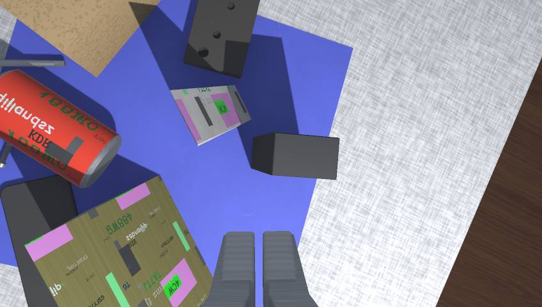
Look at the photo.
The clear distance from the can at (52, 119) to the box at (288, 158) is 141 mm.
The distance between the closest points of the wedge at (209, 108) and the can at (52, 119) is 65 mm.
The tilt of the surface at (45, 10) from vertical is 90°.
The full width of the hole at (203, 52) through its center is 11 mm.
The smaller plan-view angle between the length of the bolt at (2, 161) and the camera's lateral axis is 68°.
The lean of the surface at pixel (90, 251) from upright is 26°.
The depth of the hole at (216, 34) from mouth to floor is 6 mm.
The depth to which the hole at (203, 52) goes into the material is 12 mm.
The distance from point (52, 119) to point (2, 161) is 97 mm.
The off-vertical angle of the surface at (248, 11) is 90°.
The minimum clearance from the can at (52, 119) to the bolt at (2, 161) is 15 mm.
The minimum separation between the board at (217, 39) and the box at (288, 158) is 69 mm.
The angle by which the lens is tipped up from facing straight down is 10°.
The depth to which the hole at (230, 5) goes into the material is 4 mm.
